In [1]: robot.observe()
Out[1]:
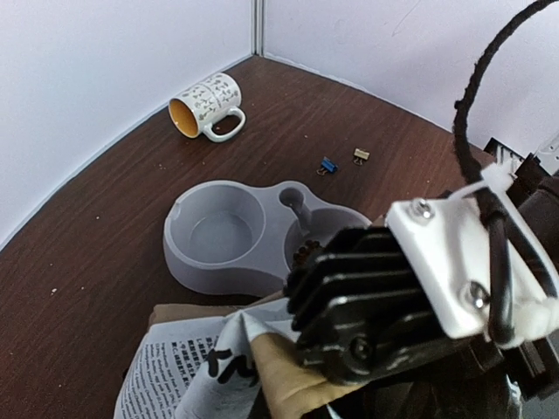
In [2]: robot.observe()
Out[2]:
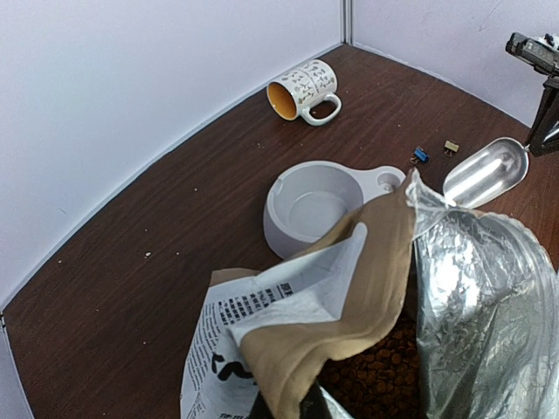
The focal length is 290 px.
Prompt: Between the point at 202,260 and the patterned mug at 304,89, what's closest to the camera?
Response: the point at 202,260

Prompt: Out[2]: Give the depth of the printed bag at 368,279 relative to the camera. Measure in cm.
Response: around 9.4 centimetres

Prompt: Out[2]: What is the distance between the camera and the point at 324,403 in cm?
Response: around 6.4 centimetres

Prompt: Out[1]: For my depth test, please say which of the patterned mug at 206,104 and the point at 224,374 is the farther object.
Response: the patterned mug at 206,104

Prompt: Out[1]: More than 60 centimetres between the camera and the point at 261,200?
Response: no

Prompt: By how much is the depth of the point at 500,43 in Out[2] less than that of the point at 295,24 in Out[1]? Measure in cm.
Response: 21.4 centimetres

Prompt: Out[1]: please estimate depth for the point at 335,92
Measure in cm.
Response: around 65.1 centimetres

